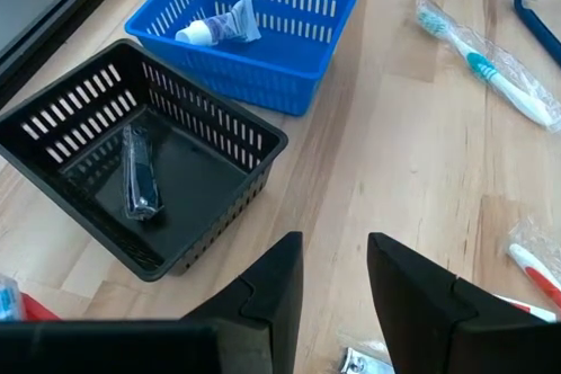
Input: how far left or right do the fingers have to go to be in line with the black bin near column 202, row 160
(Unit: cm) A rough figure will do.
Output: left: 9
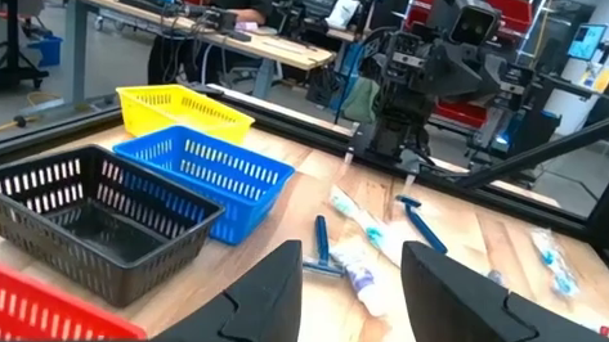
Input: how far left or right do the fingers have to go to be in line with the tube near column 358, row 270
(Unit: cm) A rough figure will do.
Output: right: 3
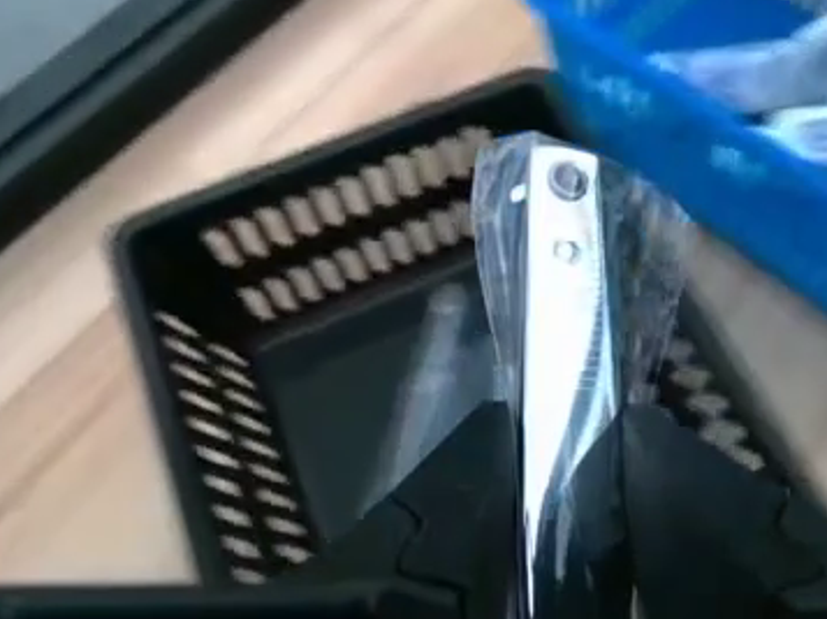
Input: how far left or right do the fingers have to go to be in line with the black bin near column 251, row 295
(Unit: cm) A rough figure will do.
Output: left: 8
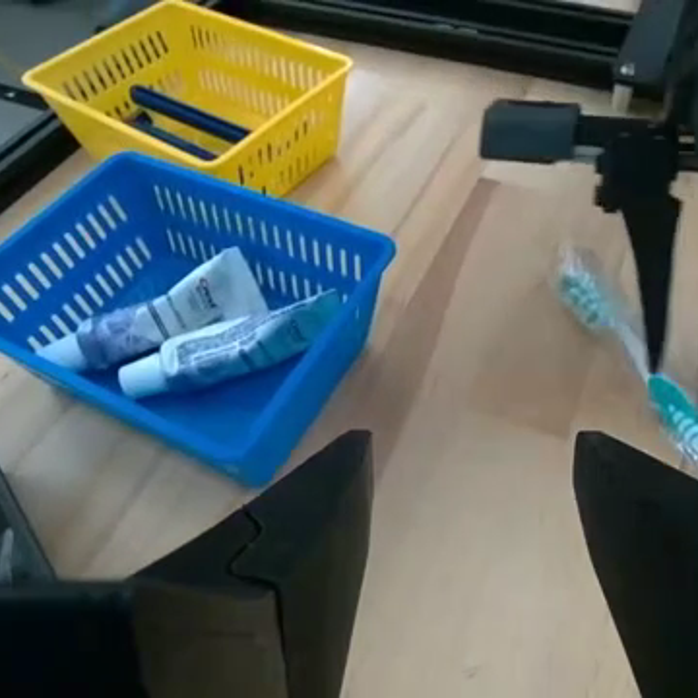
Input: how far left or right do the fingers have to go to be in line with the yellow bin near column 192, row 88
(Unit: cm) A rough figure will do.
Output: left: 16
